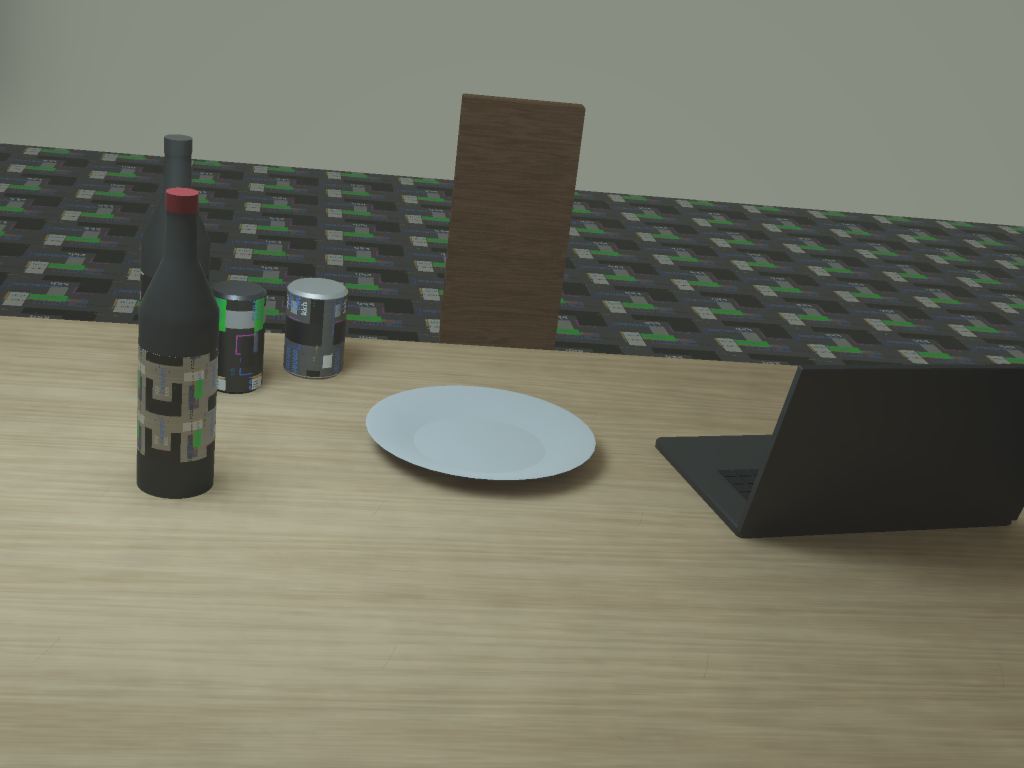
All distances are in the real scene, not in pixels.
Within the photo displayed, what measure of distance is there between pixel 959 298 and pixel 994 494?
13.199 ft

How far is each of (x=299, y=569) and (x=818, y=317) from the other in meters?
3.84

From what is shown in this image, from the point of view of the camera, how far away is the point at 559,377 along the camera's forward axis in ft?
5.87

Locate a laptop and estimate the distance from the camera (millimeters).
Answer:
[870, 453], 1382 millimeters

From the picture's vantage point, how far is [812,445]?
1.35 meters

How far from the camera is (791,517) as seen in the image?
4.631 feet

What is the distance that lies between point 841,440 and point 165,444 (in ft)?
2.18

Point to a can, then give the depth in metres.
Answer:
(315, 328), 1.658 metres

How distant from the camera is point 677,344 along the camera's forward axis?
4.41 meters

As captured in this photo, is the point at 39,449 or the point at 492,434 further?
the point at 492,434

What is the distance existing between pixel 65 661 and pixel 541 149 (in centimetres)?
241.0

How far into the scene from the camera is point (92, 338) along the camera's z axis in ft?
5.68

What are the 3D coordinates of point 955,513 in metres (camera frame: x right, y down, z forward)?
(0.477, 0.139, 1.477)

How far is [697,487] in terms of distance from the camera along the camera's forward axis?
149.9 centimetres

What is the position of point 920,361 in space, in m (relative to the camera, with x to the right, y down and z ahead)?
(1.345, -0.074, 4.518)

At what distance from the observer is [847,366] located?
1.30m

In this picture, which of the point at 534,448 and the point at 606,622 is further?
the point at 534,448

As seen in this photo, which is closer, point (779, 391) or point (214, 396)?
point (214, 396)

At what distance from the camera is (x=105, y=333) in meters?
1.75
